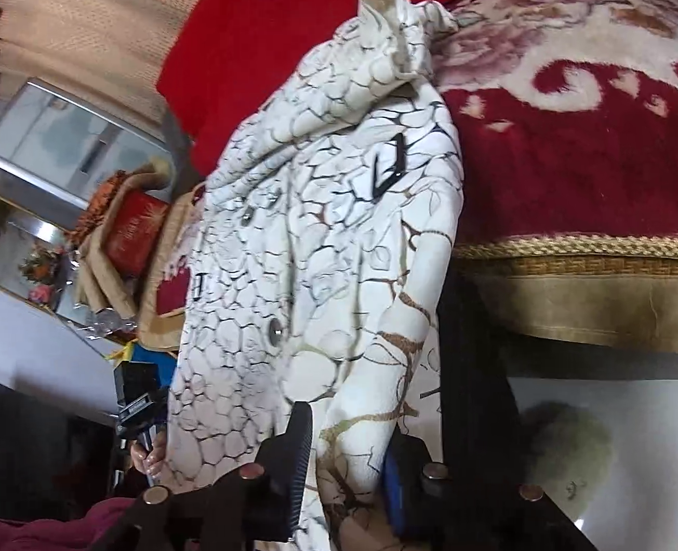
Input: In three-dimensional space, how far apart are pixel (360, 170) and pixel (278, 467)? (in cm)
Output: 16.8 centimeters.
Input: Can you tell how far pixel (278, 467) is from the camera? (in cm)
Output: 8.0 centimeters.
Input: Pixel (550, 300) is how far from the camera? (in cm)
Output: 15.0 centimeters.
Input: I'd like the distance from the camera to pixel (438, 112). (in cm)
Output: 15.8 centimeters.
Input: Depth ordering question: pixel (389, 63) in front of pixel (564, 106) relative to the camera?
Output: No.
Input: How far does the camera sit from pixel (475, 86)? (in cm)
Output: 17.5 centimeters.
Input: distance from camera to pixel (360, 170)? (in cm)
Output: 19.1 centimeters.
